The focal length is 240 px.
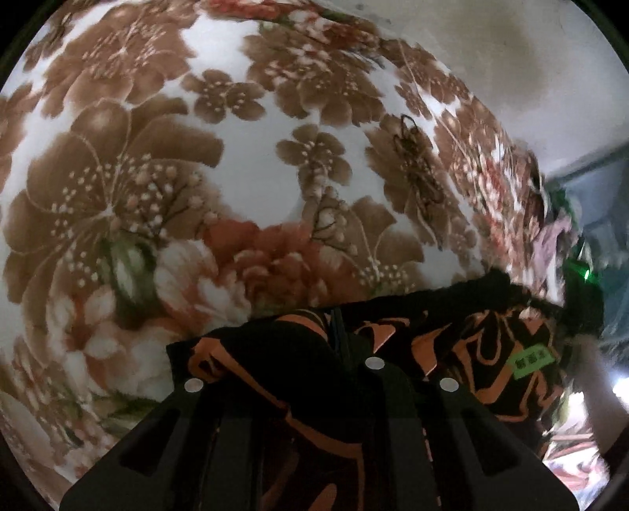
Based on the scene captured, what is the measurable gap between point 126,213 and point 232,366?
4.87 inches

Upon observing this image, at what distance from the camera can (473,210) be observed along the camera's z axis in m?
0.398

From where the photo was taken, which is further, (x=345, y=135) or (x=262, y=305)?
(x=345, y=135)

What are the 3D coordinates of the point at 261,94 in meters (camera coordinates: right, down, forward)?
(-0.057, -0.165, 0.198)

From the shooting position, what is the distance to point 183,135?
148 millimetres

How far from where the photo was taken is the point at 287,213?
182 mm

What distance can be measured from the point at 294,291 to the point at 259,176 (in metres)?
0.092

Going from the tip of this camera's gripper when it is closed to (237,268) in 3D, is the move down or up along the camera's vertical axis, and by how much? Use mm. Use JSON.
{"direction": "up", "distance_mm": 29}

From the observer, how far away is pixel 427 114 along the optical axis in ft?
1.156

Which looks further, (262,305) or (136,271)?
(262,305)

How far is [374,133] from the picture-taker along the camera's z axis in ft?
0.909

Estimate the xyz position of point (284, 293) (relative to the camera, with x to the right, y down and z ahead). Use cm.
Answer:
(-2.4, 2.4, 16.5)

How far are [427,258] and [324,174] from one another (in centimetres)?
15.6

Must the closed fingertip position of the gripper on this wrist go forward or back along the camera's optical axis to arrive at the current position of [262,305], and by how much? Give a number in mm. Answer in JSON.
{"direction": "forward", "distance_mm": 24}

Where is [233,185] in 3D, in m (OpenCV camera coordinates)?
(-0.062, -0.054, 0.164)

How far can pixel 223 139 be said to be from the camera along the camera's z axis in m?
0.167

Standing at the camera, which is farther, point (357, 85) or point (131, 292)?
point (357, 85)

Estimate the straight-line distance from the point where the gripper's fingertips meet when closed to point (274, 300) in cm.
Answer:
4.2

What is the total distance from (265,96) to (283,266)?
0.569ft

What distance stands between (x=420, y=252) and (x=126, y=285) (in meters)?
0.278

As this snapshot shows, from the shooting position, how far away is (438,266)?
0.915 feet

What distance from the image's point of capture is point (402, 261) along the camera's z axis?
0.240 metres

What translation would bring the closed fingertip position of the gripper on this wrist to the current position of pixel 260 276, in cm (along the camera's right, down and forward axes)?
(-3.9, -2.3, 2.9)

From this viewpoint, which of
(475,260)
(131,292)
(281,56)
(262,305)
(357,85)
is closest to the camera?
(131,292)

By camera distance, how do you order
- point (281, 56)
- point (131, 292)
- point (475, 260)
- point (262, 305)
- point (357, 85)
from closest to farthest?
point (131, 292) → point (262, 305) → point (281, 56) → point (357, 85) → point (475, 260)

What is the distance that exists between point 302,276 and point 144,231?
11.5 centimetres

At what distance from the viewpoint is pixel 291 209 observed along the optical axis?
18.5cm
